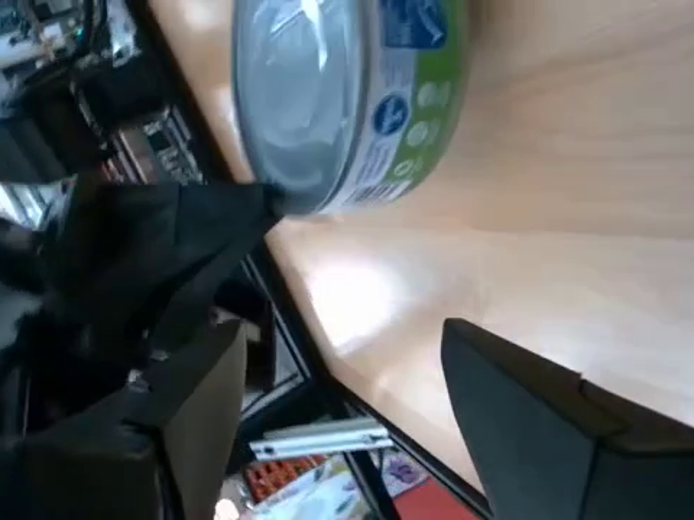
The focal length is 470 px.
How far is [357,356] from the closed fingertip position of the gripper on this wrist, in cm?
29.8

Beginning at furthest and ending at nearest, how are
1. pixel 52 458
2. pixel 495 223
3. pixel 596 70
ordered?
pixel 495 223 > pixel 596 70 > pixel 52 458

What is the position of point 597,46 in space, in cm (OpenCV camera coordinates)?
(5.6, -4.8, 11.0)

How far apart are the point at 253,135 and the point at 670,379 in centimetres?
14.6

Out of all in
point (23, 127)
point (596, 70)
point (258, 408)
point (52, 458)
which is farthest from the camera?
point (258, 408)

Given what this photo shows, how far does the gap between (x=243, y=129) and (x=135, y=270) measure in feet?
0.218

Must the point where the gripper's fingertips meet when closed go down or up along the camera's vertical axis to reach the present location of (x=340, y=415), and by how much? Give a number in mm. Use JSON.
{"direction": "down", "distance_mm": 146}

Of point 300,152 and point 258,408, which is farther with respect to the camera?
point 258,408

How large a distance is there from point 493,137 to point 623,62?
0.046 m

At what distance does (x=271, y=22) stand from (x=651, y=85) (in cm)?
9.8

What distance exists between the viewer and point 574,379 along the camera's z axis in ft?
0.253

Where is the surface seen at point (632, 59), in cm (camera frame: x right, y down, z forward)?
(6.1, -4.3, 10.6)

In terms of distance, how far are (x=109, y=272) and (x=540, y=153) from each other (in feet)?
0.495

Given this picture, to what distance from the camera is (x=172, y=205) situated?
16.8 centimetres

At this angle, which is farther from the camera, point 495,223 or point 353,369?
point 353,369

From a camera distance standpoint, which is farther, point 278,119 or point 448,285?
point 448,285

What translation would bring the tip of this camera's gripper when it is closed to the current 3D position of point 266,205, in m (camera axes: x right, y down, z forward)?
(-0.029, -0.038, 0.057)

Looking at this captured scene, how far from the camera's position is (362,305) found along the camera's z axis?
0.335 metres

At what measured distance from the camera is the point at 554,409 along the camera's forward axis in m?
0.071

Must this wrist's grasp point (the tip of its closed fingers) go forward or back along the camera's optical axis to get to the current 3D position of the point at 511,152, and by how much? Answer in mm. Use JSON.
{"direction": "forward", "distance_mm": 38}

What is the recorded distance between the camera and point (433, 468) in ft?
1.190

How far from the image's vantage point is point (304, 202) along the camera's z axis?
0.490 feet

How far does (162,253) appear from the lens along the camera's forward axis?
17.1 centimetres

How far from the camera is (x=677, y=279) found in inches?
4.80

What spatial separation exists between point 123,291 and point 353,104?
0.113 metres

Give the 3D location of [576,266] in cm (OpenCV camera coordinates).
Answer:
(6.8, 0.2, 14.8)

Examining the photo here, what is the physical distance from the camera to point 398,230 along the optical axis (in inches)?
9.24
